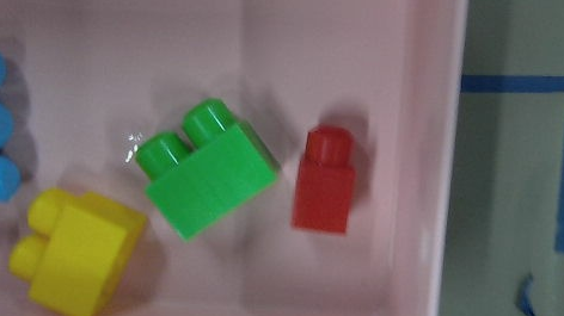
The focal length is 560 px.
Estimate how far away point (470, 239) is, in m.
0.34
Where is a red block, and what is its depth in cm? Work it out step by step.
Location: (325, 181)
Endpoints: (319, 232), (334, 127)
Size in the image = √((334 - 319)² + (232 - 127)²) = 106 px
Real size ≈ 6.0 cm
Depth = focal length · real size / size in the image = 560 · 6.0 / 106 = 31.7 cm
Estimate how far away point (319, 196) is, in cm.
30.7
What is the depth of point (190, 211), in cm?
30.0
